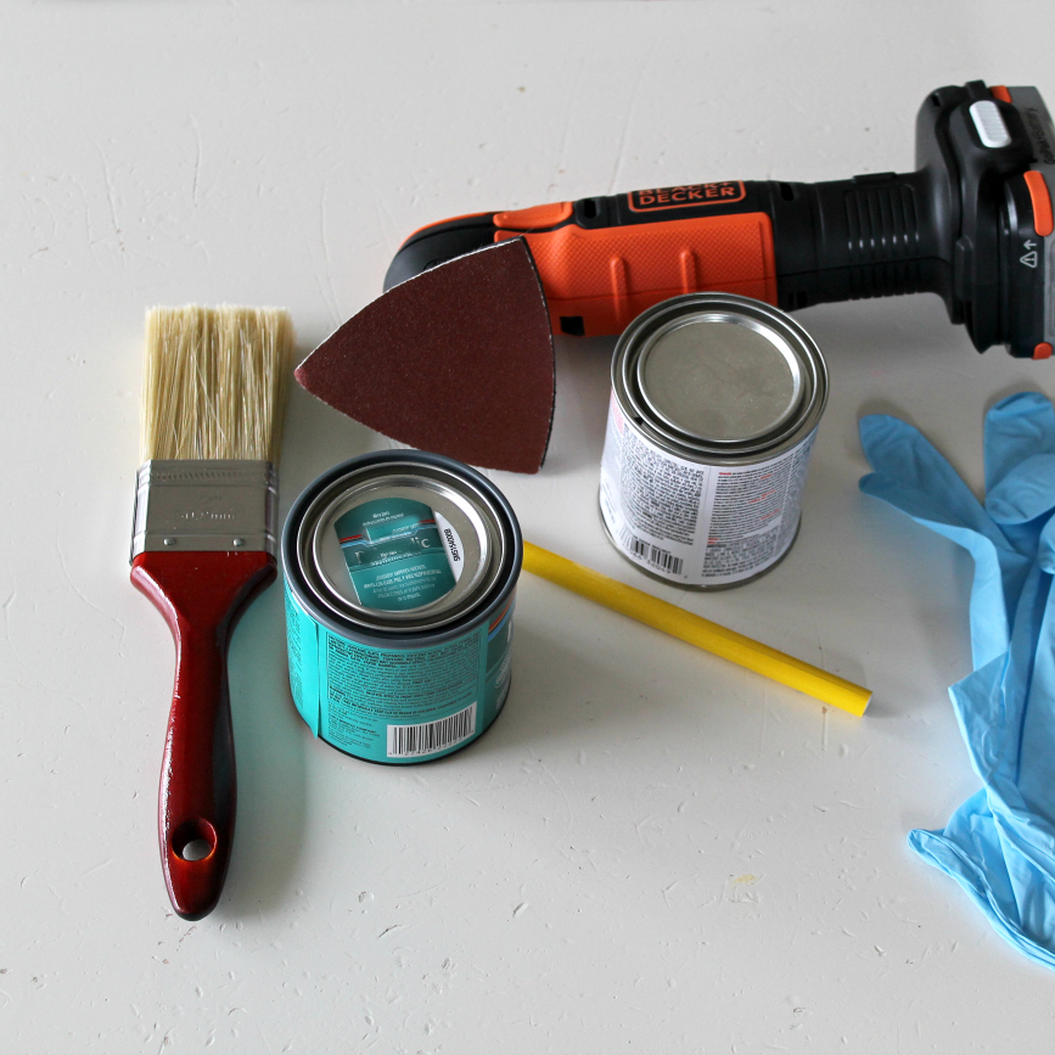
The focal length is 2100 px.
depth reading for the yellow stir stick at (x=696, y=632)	73.9cm
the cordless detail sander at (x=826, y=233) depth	77.5cm
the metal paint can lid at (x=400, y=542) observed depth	67.0cm
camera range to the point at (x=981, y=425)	80.8cm
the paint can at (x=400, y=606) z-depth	66.0cm
